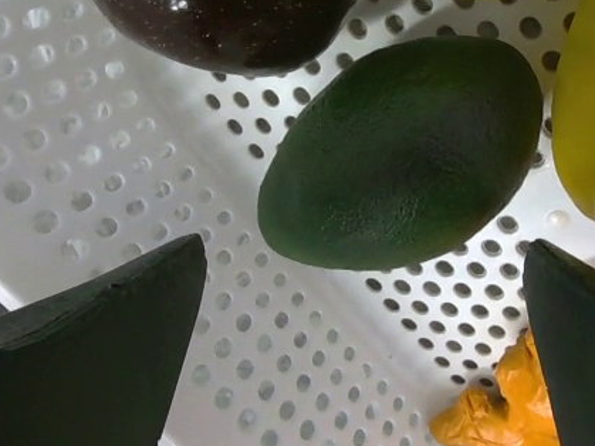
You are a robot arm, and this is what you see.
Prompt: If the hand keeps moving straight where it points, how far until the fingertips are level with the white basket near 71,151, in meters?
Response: 0.040

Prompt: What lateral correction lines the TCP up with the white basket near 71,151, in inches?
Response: left: 3.7

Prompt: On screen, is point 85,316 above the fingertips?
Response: no

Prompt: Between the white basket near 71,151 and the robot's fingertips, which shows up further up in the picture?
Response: the white basket near 71,151

